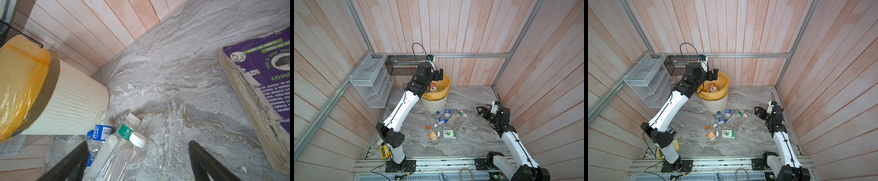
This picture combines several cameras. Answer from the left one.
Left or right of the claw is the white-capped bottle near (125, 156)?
left
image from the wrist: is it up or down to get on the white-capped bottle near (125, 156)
down
